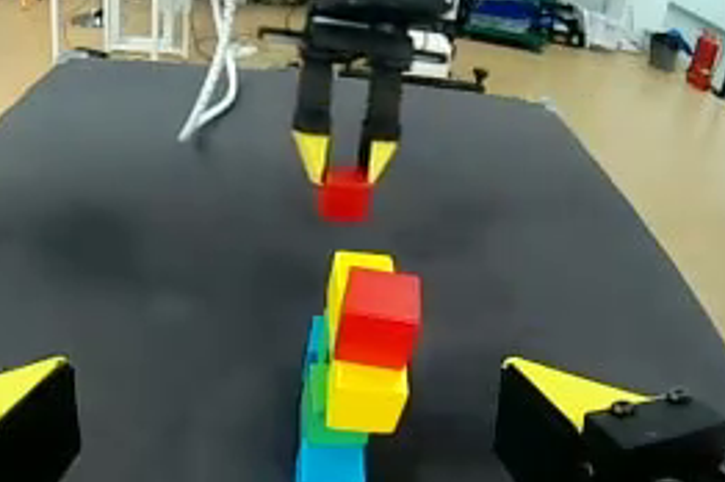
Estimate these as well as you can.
For a two-finger grasp, how wide is the red cube seen at [380, 308]? I need it in cm. Digits only.

3.1

The red cube seen at [380, 308] and the yellow cube seen at [366, 397]: distance? I need it in cm. Digits only.

4.0

